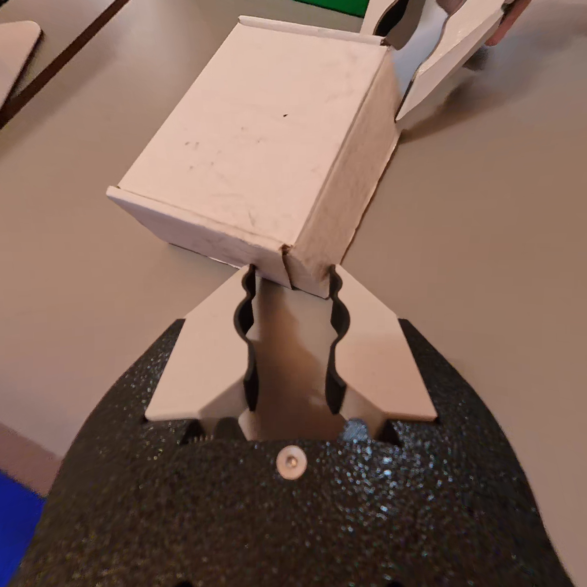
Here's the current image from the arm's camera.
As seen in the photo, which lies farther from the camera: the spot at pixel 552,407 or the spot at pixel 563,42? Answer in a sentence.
The spot at pixel 563,42 is further away.
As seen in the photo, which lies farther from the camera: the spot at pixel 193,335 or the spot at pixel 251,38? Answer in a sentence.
The spot at pixel 251,38 is further away.
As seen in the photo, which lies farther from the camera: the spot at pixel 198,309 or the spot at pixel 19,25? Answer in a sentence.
The spot at pixel 19,25 is further away.
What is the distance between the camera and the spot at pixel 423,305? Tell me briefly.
Roughly 15.0 cm.
